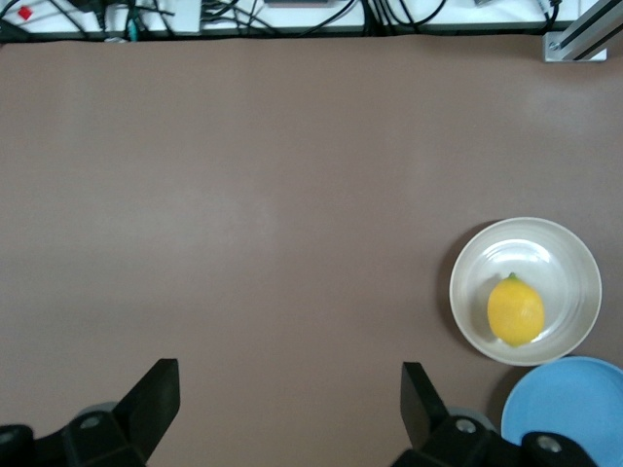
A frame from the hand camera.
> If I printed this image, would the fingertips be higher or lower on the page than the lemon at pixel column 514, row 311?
lower
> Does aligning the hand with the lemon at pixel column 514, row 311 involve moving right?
yes
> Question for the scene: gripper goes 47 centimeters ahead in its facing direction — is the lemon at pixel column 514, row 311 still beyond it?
no
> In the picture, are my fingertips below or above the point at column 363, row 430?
above
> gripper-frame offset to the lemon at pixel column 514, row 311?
right by 25.7 centimeters, then down by 5.6 centimeters, then forward by 29.7 centimeters
